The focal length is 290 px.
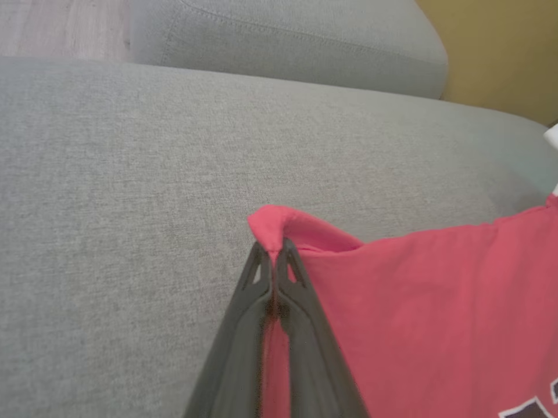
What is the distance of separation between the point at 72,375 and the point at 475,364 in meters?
0.199

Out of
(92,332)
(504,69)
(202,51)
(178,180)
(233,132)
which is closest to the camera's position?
(92,332)

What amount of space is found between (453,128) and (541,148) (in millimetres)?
209

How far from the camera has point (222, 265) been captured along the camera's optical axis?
0.150m

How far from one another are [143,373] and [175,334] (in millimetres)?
20

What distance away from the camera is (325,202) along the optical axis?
0.197 metres

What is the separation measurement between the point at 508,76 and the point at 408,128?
16.53 inches

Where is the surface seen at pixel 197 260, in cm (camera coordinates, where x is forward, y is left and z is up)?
(14.7, 4.3, -2.7)

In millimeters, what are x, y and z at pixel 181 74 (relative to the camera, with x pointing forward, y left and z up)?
(231, 79, 109)

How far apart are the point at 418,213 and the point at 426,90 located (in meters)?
0.464

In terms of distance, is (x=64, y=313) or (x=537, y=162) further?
(x=537, y=162)

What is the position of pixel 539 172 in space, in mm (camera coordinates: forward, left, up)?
(361, -334, 47)

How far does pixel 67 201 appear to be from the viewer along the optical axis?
0.142 metres

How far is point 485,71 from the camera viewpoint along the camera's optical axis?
55.8cm

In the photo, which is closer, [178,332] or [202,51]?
[178,332]

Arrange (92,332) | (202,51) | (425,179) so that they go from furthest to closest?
1. (202,51)
2. (425,179)
3. (92,332)

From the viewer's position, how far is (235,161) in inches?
7.58

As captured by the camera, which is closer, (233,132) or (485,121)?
(233,132)

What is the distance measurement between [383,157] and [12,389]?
0.271m

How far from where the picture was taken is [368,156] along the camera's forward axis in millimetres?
244

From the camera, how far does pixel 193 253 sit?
14.8 centimetres

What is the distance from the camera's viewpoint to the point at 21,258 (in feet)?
0.399

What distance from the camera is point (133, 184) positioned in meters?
0.159
